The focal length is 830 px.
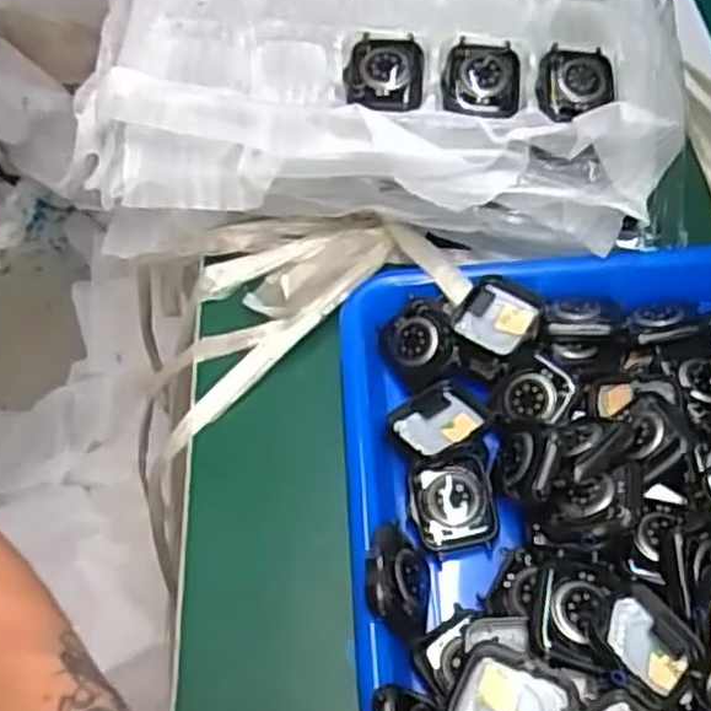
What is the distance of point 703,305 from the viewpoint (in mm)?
427

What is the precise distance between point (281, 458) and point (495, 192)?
0.18m

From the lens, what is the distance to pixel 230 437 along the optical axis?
0.45 metres

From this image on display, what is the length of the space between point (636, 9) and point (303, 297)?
0.751 feet

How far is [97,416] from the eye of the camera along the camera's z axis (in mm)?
1244

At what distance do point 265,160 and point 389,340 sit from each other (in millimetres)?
105

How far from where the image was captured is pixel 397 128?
40.9 centimetres

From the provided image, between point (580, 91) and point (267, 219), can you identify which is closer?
point (580, 91)

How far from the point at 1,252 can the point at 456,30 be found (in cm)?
124.8

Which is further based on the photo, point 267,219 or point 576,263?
point 267,219

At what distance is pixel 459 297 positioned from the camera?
419mm

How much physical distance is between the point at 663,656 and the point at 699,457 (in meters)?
0.09

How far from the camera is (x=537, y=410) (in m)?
0.38

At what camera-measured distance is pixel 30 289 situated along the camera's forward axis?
1.48 metres

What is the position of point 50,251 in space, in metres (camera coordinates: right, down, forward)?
(-0.514, -0.172, 1.503)

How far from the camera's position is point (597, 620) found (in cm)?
30.5

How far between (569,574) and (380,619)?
0.08m

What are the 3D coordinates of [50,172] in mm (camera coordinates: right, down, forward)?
(-506, -302, 1493)

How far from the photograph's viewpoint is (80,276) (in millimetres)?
1470

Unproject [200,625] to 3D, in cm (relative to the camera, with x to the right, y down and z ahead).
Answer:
(-8.4, 15.2, 46.2)
